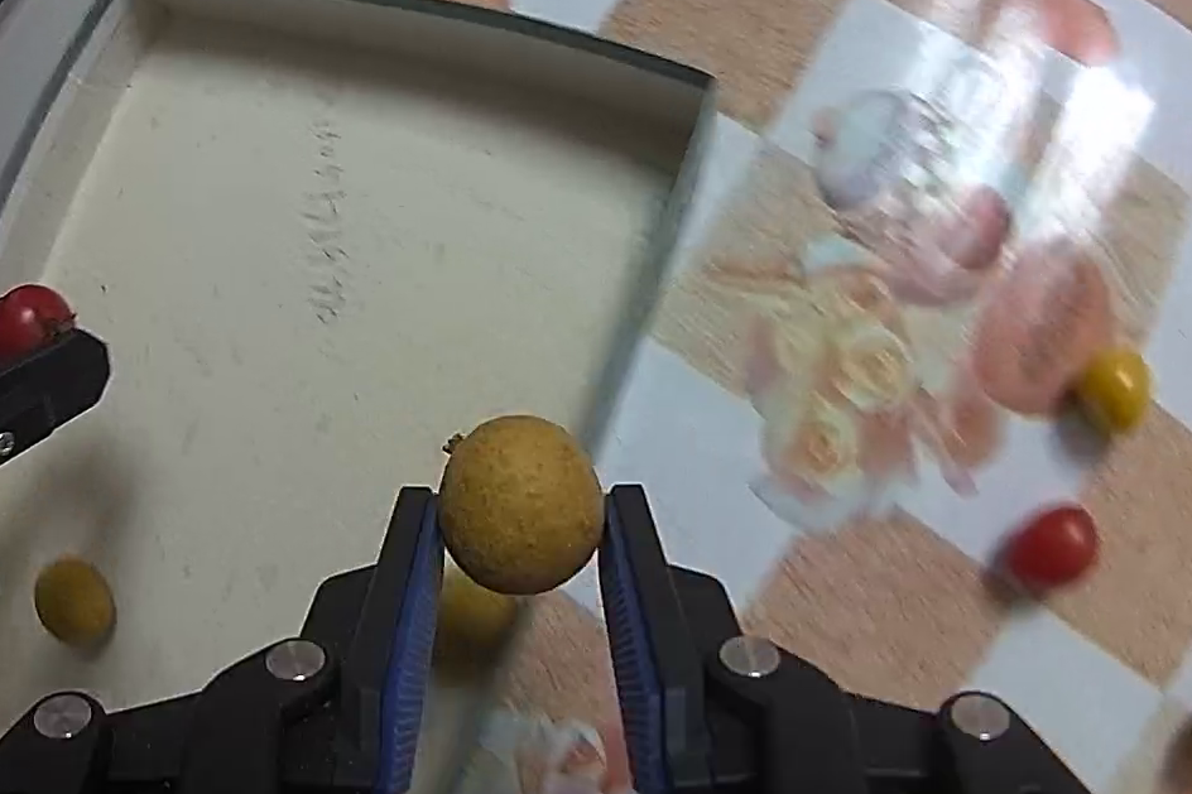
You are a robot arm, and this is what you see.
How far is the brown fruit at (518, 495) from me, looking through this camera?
Approximately 107 mm.

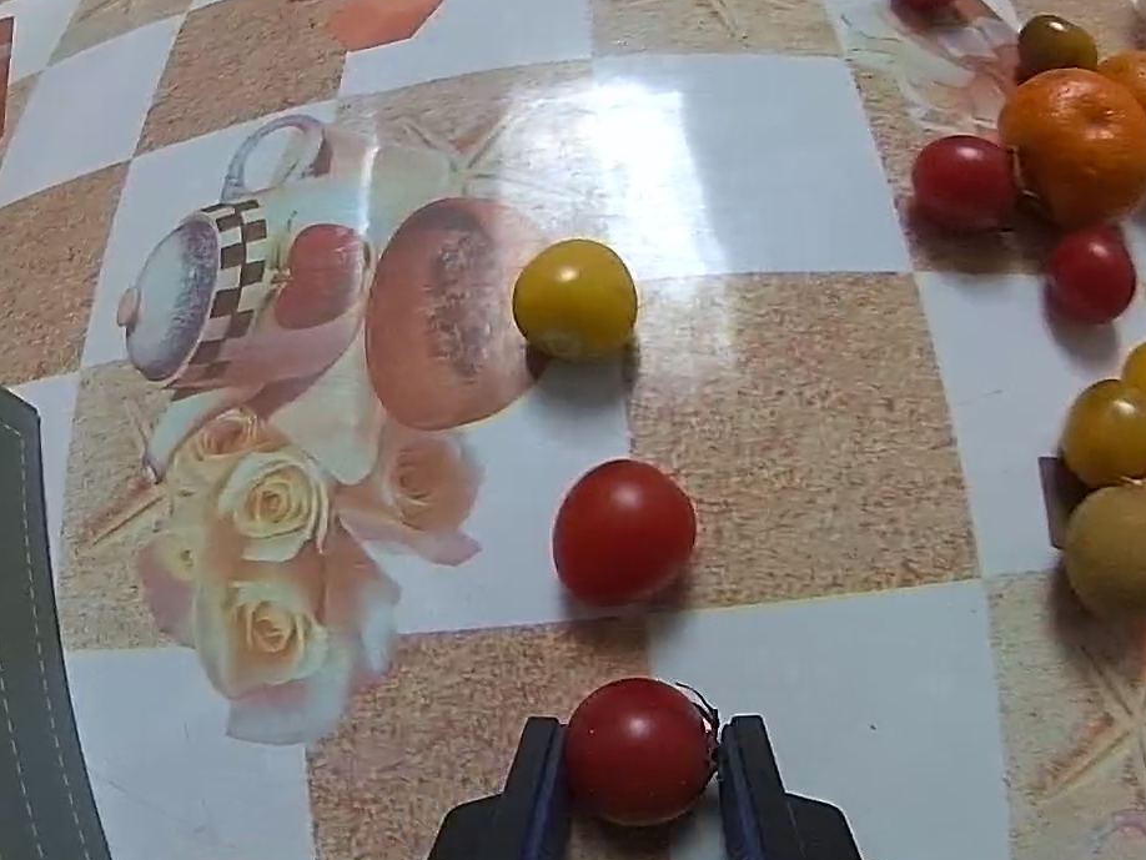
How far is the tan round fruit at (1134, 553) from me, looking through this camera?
Approximately 115 mm.

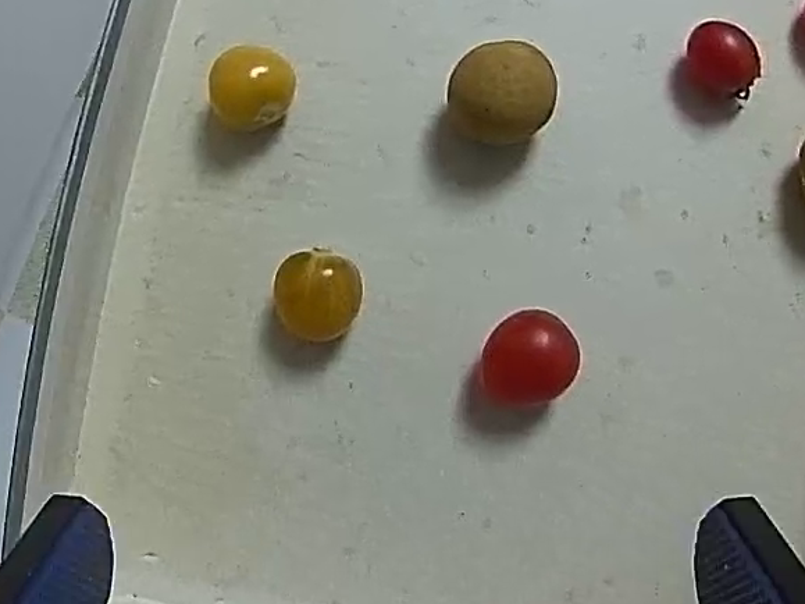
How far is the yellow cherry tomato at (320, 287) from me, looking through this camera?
Approximately 203 mm.

